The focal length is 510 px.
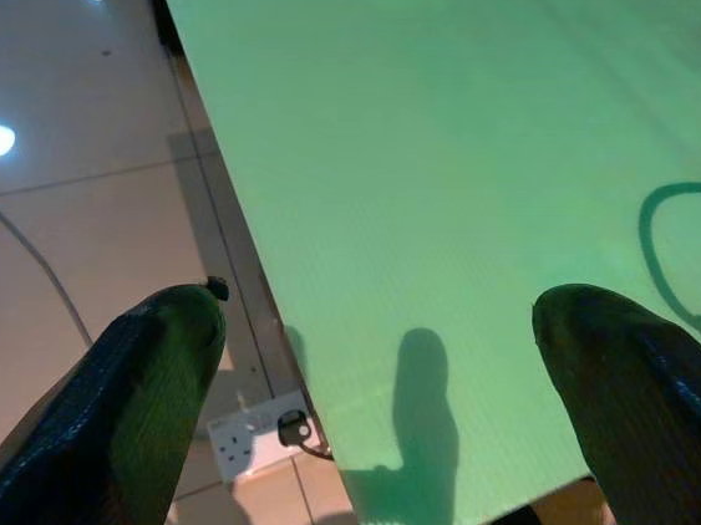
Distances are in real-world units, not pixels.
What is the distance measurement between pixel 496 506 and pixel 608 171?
0.17 meters

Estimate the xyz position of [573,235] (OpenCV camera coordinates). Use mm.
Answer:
(95, -11, 217)

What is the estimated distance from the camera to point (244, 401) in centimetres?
72.2

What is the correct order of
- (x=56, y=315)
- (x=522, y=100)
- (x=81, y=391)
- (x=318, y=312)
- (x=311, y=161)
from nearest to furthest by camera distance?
(x=81, y=391) → (x=318, y=312) → (x=311, y=161) → (x=522, y=100) → (x=56, y=315)

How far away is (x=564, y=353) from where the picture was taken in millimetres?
91

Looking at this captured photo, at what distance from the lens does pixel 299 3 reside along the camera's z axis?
0.28 meters

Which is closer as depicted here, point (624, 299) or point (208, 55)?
point (624, 299)

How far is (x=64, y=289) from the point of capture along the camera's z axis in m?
0.75

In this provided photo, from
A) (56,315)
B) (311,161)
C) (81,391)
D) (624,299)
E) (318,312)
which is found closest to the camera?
(81,391)

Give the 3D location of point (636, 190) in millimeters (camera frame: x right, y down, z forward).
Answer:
(134, -34, 237)

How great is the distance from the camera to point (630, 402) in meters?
0.07

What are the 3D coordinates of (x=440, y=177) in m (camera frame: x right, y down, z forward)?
(0.039, -0.037, 0.222)

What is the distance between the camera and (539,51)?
0.29 m

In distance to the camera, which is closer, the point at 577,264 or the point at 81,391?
the point at 81,391

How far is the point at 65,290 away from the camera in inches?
29.57

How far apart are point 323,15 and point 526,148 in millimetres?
131

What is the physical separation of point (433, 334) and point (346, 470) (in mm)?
56

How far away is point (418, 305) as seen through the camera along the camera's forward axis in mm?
186

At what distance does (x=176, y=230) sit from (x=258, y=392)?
0.30 meters

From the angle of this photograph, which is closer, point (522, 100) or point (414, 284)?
point (414, 284)

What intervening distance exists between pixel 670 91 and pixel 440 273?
20.1cm

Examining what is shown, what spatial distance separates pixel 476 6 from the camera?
301 millimetres

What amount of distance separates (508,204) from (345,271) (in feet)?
0.27
